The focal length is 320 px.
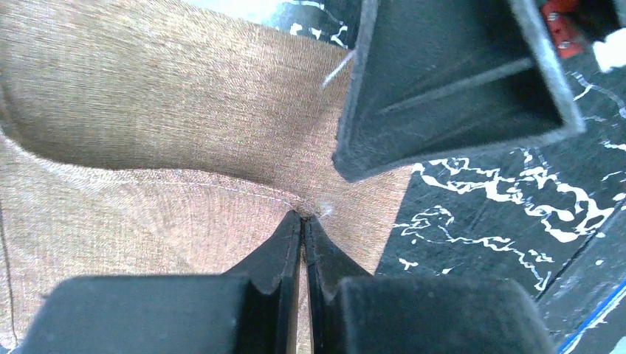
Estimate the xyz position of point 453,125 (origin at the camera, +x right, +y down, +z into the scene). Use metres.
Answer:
(0.046, -0.017, 0.100)

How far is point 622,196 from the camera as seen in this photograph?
0.794 feet

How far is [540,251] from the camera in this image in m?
0.26

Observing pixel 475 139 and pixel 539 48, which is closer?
pixel 539 48

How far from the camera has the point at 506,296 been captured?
3.2 centimetres

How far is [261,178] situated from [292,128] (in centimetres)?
3.6

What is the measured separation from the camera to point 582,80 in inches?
7.93

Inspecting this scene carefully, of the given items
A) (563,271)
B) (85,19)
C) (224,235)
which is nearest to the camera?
(85,19)

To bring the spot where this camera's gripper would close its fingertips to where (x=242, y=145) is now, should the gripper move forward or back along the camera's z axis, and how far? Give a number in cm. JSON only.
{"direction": "forward", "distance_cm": 3.8}

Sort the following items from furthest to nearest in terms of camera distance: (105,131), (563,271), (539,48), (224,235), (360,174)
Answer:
(563,271)
(224,235)
(105,131)
(360,174)
(539,48)

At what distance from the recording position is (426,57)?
8.9 cm

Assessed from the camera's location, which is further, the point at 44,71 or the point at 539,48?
the point at 44,71

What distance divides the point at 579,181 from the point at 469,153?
0.20 m

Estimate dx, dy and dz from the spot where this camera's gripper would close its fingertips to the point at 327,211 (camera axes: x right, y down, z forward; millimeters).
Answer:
(15, 3, 57)

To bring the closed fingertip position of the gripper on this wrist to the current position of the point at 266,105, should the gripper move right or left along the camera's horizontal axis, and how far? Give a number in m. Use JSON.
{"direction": "left", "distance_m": 0.020}

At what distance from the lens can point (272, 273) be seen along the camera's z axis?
78 mm

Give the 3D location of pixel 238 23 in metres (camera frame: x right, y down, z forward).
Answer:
(-0.035, -0.079, 0.161)

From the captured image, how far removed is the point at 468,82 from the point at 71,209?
224 millimetres

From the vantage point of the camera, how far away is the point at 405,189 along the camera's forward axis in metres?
0.20

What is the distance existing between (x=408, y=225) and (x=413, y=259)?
32 mm

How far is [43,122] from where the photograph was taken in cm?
17.2

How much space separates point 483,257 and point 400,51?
0.716 feet

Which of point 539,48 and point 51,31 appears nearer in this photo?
point 539,48

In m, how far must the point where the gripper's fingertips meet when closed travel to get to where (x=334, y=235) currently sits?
0.07

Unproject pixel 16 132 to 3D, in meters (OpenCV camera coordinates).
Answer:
(-0.159, -0.026, 0.172)

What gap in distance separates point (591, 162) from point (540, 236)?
0.211 ft

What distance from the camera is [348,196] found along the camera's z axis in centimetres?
20.3
